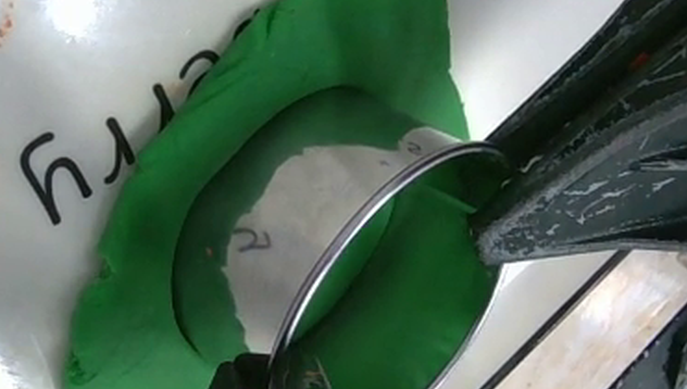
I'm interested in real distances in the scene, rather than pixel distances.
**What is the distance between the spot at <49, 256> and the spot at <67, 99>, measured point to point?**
My estimate is 1.1 inches.

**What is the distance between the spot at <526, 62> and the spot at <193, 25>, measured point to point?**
My estimate is 4.3 inches.

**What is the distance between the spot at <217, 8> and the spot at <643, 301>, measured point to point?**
My estimate is 13.3 inches.

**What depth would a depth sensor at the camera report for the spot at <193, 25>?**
5.3 inches or so.

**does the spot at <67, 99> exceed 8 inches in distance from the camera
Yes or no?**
No.

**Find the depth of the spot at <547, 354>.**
Approximately 13.7 inches.

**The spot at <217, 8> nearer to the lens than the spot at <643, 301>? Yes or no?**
Yes.

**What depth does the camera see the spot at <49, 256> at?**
Estimated at 5.2 inches.

